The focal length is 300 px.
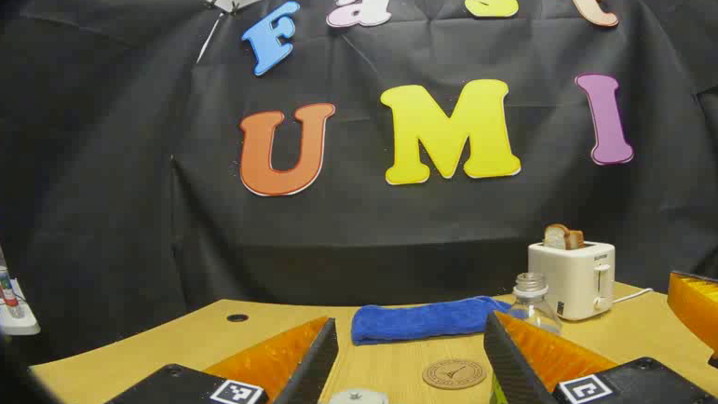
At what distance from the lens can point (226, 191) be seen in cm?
82.9

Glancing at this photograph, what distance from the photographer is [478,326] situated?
463 mm

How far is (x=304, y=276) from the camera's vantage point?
29.90 inches

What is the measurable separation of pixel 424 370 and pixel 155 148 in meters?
0.967

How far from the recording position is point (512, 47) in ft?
2.243

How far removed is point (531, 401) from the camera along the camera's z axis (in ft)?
0.209

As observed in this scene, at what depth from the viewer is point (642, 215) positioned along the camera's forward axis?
49.9 cm

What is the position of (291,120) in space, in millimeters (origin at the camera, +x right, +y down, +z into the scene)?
(-205, -267, 828)

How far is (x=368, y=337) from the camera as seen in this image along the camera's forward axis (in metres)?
0.479

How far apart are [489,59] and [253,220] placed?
0.847 m

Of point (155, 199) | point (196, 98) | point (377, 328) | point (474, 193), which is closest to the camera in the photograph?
point (377, 328)

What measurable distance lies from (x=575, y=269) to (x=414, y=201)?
413 millimetres

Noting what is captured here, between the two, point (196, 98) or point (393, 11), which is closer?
point (393, 11)

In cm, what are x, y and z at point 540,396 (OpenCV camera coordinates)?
(5.2, 6.9, 6.0)

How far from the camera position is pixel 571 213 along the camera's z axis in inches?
23.99

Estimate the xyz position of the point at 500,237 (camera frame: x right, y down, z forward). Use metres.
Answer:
(0.336, 0.100, 0.649)

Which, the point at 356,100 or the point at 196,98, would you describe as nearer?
the point at 356,100

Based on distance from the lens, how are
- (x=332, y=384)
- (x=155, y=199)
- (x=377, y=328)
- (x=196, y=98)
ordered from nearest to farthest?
1. (x=332, y=384)
2. (x=377, y=328)
3. (x=155, y=199)
4. (x=196, y=98)

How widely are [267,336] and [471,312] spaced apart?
417 millimetres

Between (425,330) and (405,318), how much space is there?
7.2 centimetres

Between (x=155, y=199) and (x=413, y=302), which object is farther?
(x=155, y=199)

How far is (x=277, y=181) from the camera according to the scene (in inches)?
31.72

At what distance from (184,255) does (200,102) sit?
0.572m
